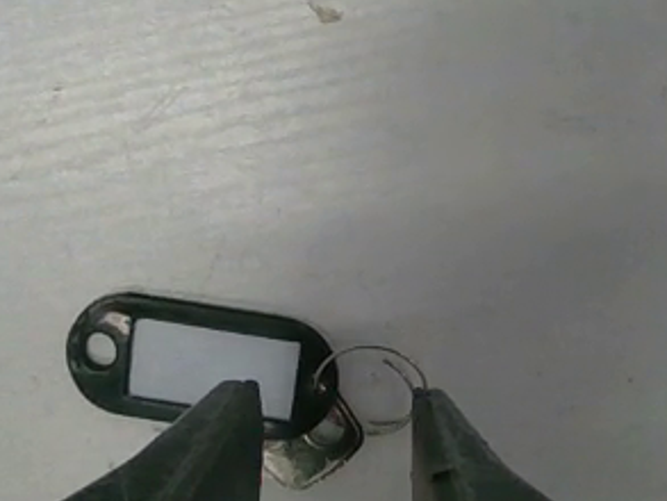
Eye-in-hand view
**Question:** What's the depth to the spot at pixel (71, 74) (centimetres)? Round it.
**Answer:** 17 centimetres.

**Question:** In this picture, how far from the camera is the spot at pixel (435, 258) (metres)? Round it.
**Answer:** 0.17 metres.

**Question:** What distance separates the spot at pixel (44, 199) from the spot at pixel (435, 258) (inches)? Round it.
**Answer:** 3 inches.

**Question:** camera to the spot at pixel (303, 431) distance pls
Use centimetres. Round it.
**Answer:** 18 centimetres.

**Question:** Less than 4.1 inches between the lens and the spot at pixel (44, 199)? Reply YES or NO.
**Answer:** NO.

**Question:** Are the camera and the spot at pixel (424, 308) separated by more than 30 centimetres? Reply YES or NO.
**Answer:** NO.

